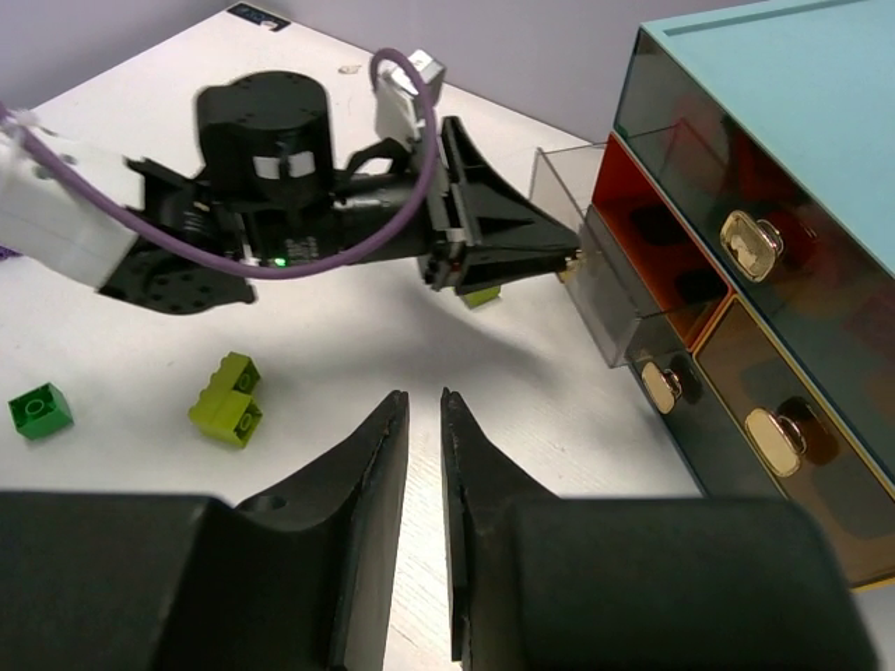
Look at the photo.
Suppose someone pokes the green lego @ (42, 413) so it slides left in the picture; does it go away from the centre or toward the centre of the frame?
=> away from the centre
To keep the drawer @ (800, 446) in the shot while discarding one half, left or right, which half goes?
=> left
